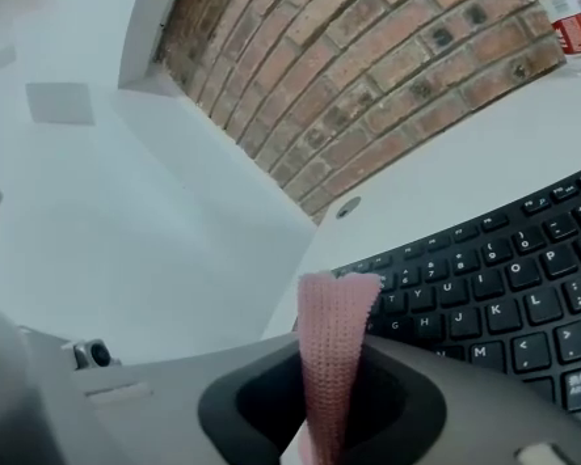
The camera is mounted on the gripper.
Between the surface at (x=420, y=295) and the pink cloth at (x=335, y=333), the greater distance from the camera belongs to the surface at (x=420, y=295).
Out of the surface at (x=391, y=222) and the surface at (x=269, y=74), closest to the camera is the surface at (x=391, y=222).
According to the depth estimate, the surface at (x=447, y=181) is 192mm from the camera.
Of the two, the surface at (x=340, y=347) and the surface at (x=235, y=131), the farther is the surface at (x=235, y=131).
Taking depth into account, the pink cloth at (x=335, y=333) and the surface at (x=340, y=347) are 7mm apart.
